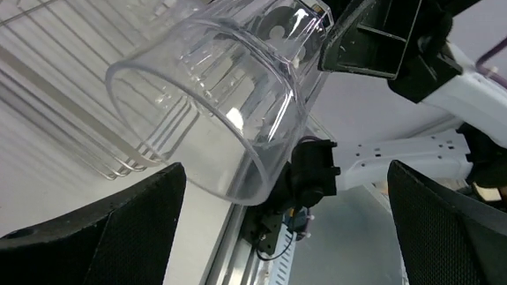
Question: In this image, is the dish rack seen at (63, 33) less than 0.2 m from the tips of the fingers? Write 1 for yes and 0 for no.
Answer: 0

